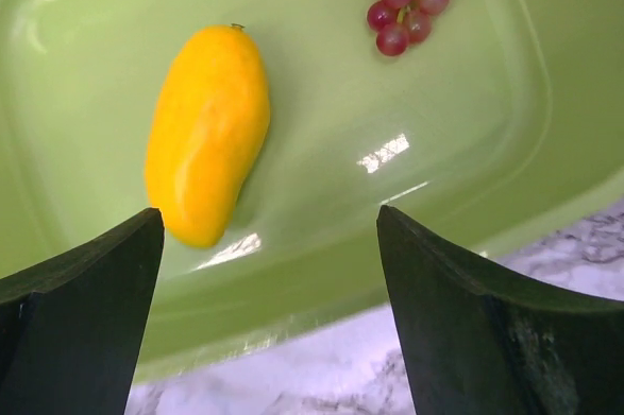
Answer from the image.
Query: If I push the yellow fake fruit at x=207, y=150 from its right side, will it move away from the centre or toward the centre of the photo?
Result: away from the centre
Query: If the image were cropped to keep only x >= width / 2, would the yellow fake fruit at x=207, y=150 be cut out?
Result: yes
